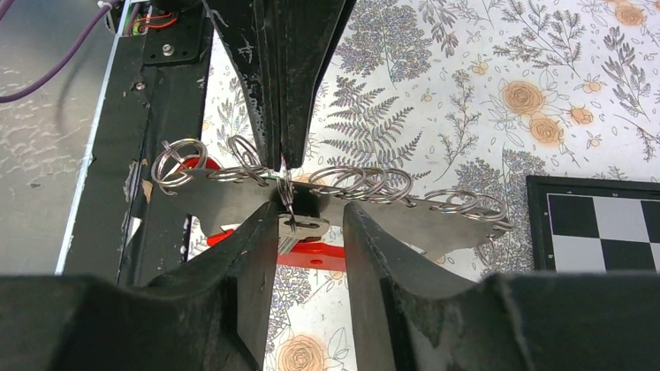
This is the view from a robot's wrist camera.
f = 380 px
[request] Distance of the keys @ (x=303, y=228) from the gripper fingertips? Roughly is fine. Write numbers in words.
[reply] Two centimetres
